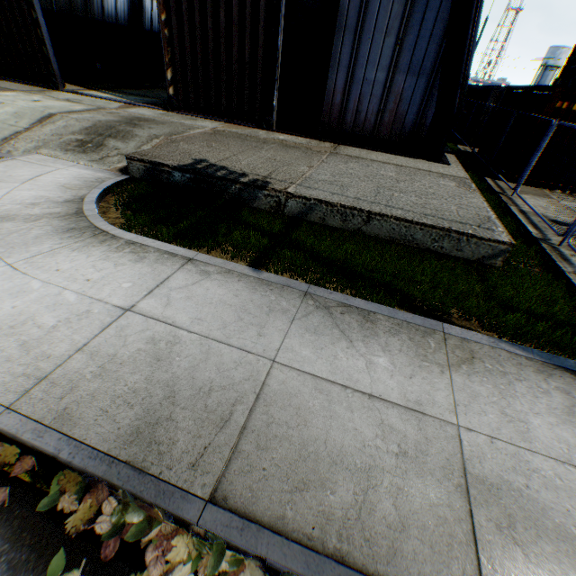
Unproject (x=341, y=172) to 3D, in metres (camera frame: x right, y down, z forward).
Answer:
(1.40, -3.03, 7.55)

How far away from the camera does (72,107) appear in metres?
10.4

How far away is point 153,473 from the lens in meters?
2.15

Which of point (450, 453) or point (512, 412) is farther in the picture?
point (512, 412)

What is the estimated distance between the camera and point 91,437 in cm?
230

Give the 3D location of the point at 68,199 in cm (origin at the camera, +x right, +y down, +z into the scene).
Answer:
(-427, -173, 561)

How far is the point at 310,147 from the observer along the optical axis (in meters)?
9.59

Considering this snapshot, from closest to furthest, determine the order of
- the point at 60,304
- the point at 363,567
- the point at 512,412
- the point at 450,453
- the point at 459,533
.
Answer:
the point at 363,567
the point at 459,533
the point at 450,453
the point at 512,412
the point at 60,304

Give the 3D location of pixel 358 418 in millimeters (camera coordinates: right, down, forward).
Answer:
(660, 1214, 2689)

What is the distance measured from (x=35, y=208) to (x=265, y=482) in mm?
6041

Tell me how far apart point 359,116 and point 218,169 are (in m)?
6.41

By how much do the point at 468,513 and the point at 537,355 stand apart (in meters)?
2.46

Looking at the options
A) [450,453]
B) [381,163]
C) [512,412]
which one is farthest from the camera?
[381,163]

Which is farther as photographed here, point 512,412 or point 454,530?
point 512,412

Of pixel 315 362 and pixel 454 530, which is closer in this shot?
pixel 454 530

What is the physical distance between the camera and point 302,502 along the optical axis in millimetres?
2113

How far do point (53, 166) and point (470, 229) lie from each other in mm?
9375

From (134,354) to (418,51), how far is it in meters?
11.2

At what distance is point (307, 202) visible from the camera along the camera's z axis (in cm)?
591

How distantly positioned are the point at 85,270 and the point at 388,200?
5.67 meters

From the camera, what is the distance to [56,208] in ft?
17.3

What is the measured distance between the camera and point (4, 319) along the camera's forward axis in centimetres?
312

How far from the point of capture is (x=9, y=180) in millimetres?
5996
